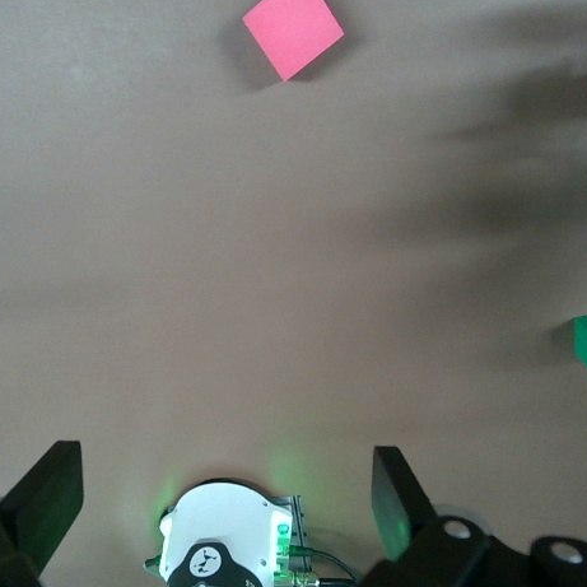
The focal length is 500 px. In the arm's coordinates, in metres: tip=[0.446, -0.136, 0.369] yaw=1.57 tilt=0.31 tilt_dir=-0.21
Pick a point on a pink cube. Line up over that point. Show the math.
Pink cube: pixel (293, 23)
Where the gripper would land: (270, 209)
Gap right in the picture: about 0.022 m
Gap up in the picture: about 0.165 m
Picture right, in the arm's axes = (cos(yaw), sin(yaw)) = (cos(1.57), sin(1.57)) = (0.001, 1.000)
Picture up, in the arm's axes = (-sin(yaw), cos(yaw)) = (-1.000, 0.001)
Move = gap right * picture right + gap up * picture up = 0.022 * (0.001, 1.000) + 0.165 * (-1.000, 0.001) = (-0.165, 0.022) m
Goal = tip + move = (0.446, -0.136) + (-0.165, 0.022) = (0.281, -0.114) m
Distance to move = sqrt((-0.165)^2 + 0.022^2) = 0.166 m
Lined up before moving (within 0.02 m)? 0.166 >= 0.02, so no
